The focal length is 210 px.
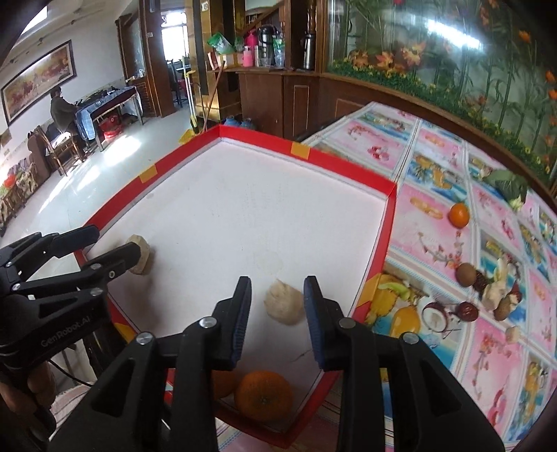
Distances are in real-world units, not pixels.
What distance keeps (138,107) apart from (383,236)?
155.23 inches

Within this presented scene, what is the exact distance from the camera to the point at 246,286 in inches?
4.19

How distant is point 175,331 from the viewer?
0.134 m

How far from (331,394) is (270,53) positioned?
1.851 meters

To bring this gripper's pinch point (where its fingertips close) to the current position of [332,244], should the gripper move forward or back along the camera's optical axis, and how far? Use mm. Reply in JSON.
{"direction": "forward", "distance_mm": 60}

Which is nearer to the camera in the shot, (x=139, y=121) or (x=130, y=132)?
(x=130, y=132)

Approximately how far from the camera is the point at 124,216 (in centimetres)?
20.2

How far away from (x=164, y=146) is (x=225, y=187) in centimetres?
231.5

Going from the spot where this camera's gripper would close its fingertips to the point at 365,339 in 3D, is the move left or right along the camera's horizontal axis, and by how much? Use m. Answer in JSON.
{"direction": "right", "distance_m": 0.030}

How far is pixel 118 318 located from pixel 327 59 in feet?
5.148

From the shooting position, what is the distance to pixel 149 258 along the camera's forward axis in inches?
6.74

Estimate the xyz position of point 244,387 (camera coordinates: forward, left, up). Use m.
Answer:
(0.095, 0.018, -0.088)

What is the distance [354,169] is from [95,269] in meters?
0.258

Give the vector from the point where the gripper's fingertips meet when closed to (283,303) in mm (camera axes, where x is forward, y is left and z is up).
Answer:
(18, -4, -16)

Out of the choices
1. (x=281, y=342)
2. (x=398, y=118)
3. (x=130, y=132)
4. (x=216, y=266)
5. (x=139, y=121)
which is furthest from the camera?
(x=139, y=121)

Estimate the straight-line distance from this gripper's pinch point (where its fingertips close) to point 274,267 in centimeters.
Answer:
4.4

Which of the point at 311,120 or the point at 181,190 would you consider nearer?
the point at 181,190

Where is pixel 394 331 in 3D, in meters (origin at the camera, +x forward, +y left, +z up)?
(0.139, -0.096, -0.083)

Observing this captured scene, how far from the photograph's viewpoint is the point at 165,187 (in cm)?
23.3

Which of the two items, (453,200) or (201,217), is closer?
(201,217)

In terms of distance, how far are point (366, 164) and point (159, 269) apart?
0.990 feet

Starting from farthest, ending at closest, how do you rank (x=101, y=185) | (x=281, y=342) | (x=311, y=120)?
(x=101, y=185), (x=311, y=120), (x=281, y=342)

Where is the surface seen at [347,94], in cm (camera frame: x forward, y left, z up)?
(109.2, -44.4, 84.0)

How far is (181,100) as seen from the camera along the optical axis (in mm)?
3050

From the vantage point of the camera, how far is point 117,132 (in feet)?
8.442

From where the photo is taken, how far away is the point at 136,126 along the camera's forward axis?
269.2 cm

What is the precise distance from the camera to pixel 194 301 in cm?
15.1
